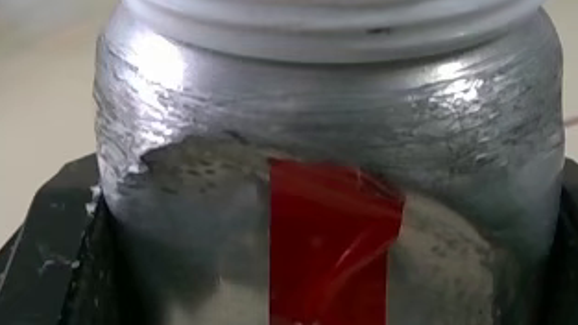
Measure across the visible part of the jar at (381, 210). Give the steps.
Actual size ≈ 4.3 cm
Edge pixels: (111, 210), (554, 210)
Size in pixels = 554 − 111 = 443 px
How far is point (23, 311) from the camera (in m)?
0.063
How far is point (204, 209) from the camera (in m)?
0.066
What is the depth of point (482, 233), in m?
0.065
